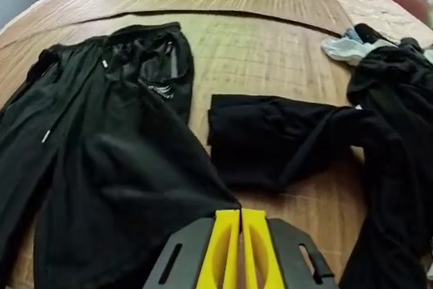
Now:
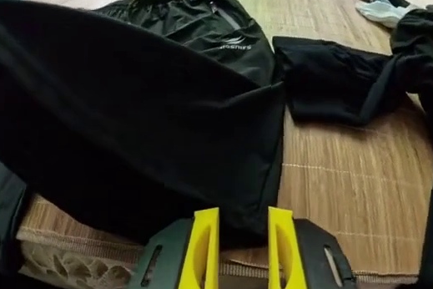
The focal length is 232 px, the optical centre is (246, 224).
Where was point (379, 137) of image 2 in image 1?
[299, 201]
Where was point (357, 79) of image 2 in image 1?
[284, 140]
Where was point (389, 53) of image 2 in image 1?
[339, 100]
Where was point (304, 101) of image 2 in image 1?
[223, 170]
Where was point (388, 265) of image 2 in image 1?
out of view
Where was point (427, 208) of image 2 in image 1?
[342, 275]
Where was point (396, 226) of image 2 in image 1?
out of view
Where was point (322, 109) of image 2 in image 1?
[239, 178]
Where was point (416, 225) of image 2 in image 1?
out of view
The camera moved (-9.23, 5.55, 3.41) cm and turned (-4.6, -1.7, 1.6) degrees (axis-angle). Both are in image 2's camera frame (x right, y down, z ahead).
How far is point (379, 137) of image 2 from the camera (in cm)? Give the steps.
In image 1: (299, 201)
Lens distortion: too large to triangulate
Depth ≈ 25.6 cm
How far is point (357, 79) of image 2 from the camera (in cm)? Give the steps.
In image 1: (284, 140)
Lens distortion: too large to triangulate
Depth ≈ 25.4 cm
